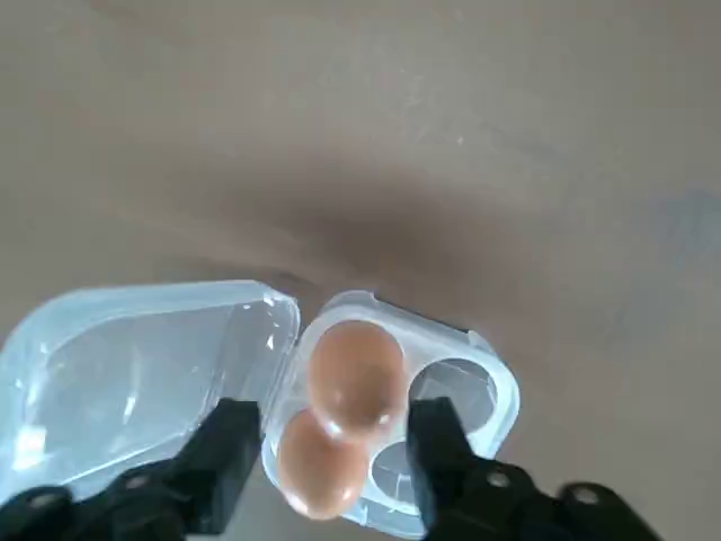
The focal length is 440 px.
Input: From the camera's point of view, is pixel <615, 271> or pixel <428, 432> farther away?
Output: pixel <615, 271>
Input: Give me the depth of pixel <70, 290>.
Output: 22.9 cm
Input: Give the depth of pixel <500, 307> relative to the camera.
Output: 21.9 cm
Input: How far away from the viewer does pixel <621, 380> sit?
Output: 22.5 cm
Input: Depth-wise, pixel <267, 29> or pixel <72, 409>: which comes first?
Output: pixel <72, 409>
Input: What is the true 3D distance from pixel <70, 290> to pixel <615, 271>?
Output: 27.9 cm
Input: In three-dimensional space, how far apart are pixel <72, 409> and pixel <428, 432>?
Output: 11.1 cm
